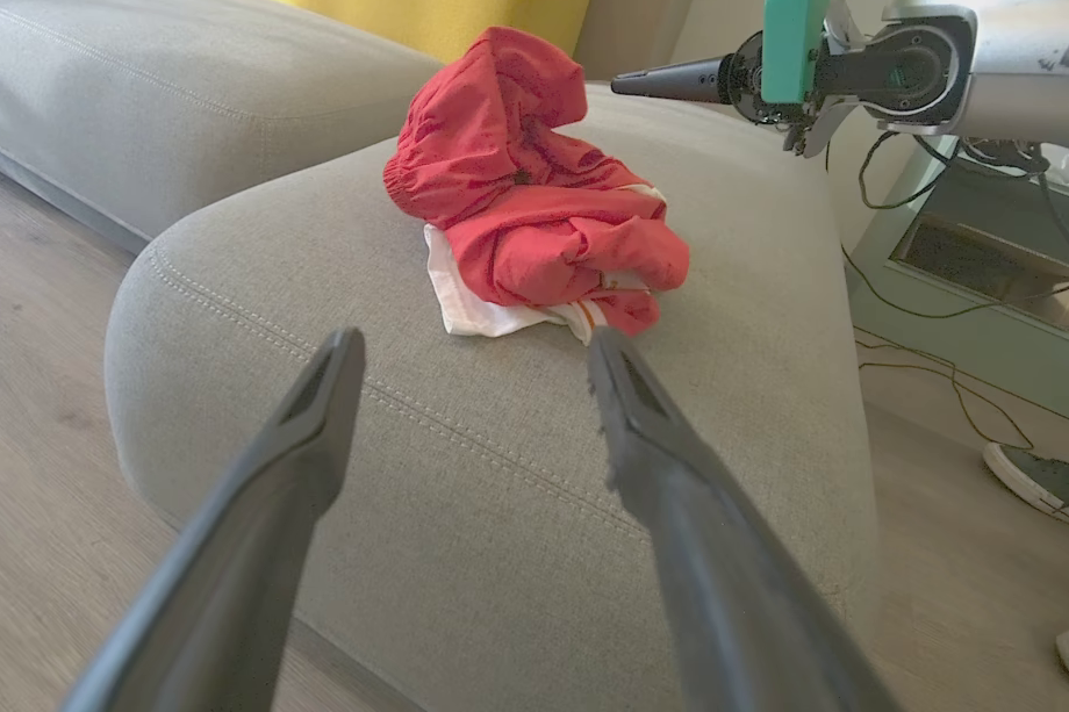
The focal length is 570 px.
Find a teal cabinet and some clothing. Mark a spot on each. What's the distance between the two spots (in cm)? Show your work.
Teal cabinet: at (1030, 259), depth ≈ 112.0 cm
Clothing: at (528, 200), depth ≈ 36.7 cm
Offset across the image ≈ 107.8 cm
Depth offset = 112.0 − 36.7 = 75.3 cm
Total distance = √(offset across the image² + depth offset²) = √(107.8² + 75.3²) = 131.5 cm
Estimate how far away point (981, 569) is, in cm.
75.0
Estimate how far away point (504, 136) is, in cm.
37.3
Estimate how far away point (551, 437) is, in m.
0.31
